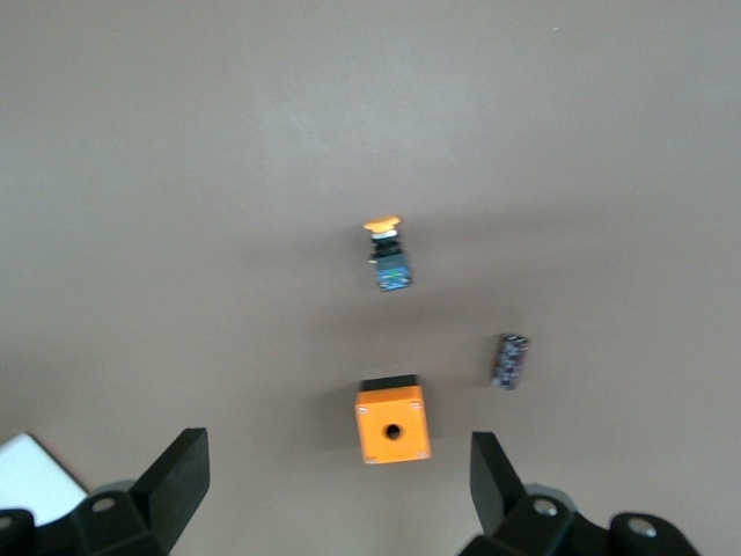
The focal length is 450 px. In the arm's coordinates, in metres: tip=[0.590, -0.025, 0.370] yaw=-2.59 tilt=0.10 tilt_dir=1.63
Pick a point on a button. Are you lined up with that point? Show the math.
Button: at (389, 255)
Spot straight below the gripper: (375, 269)
Error right in the picture ≈ 0.015 m
Error up in the picture ≈ 0.015 m
Picture right, in the arm's axes = (cos(yaw), sin(yaw)) = (cos(-2.59), sin(-2.59)) = (-0.852, -0.524)
Picture up, in the arm's axes = (-sin(yaw), cos(yaw)) = (0.524, -0.852)
Move = error right × picture right + error up × picture up = 0.015 × (-0.852, -0.524) + 0.015 × (0.524, -0.852) = (-0.005, -0.021) m
Target = tip + move = (0.590, -0.025) + (-0.005, -0.021) = (0.585, -0.046) m
Distance to move = √((-0.005)² + (-0.021)²) = 0.022 m
Lined up (within 0.02 m)? 0.022 ≥ 0.02, so no
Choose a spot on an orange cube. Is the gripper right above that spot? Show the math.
Orange cube: at (394, 424)
Spot straight below the gripper: (375, 269)
Error right in the picture ≈ 0.020 m
Error up in the picture ≈ -0.180 m
Picture right, in the arm's axes = (cos(yaw), sin(yaw)) = (cos(-2.59), sin(-2.59)) = (-0.852, -0.524)
Picture up, in the arm's axes = (-sin(yaw), cos(yaw)) = (0.524, -0.852)
Move = error right × picture right + error up × picture up = 0.020 × (-0.852, -0.524) + (-0.180) × (0.524, -0.852) = (-0.111, 0.143) m
Target = tip + move = (0.590, -0.025) + (-0.111, 0.143) = (0.479, 0.118) m
Distance to move = √((-0.111)² + 0.143²) = 0.181 m
Lined up (within 0.02 m)? 0.181 ≥ 0.02, so no
